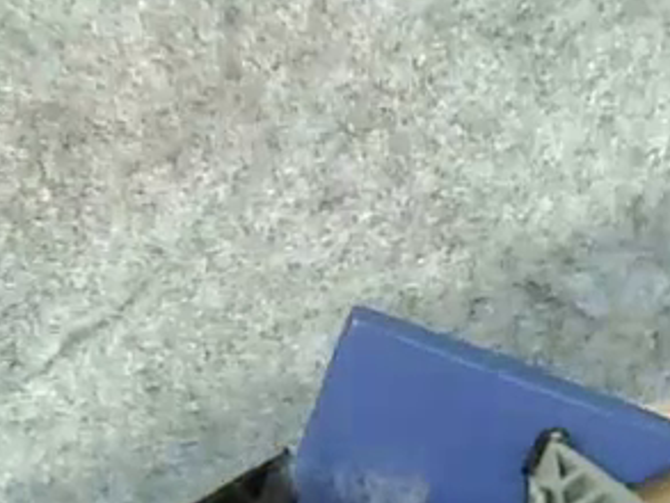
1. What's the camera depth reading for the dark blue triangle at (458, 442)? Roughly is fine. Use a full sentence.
The dark blue triangle at (458, 442) is at a depth of 0.12 metres.
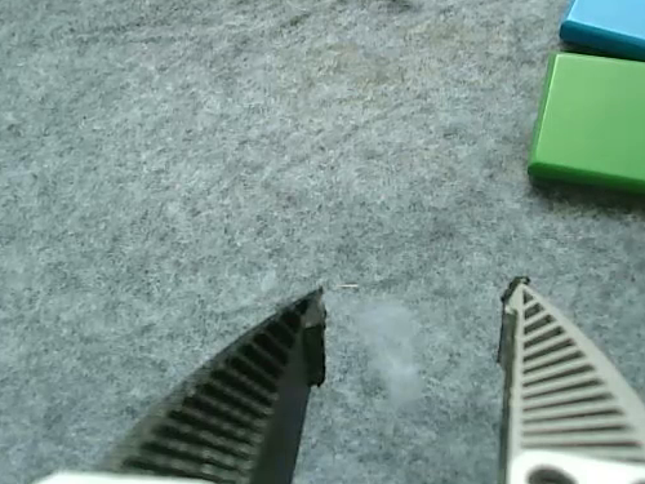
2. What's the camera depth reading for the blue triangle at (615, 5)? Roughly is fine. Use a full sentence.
The blue triangle at (615, 5) is at a depth of 0.16 metres.
